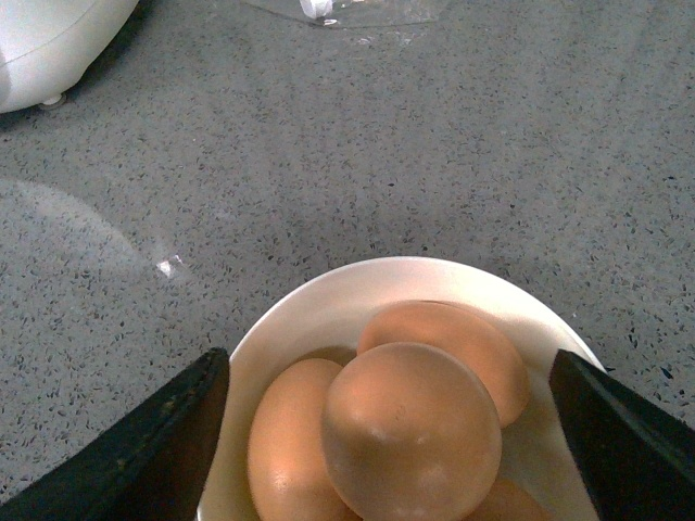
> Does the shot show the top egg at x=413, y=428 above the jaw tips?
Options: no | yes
no
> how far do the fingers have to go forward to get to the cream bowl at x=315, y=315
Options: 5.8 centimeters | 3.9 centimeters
3.9 centimeters
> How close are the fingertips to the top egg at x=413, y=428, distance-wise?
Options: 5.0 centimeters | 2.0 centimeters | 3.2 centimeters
2.0 centimeters
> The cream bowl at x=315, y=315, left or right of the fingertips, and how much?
1.9 centimeters left
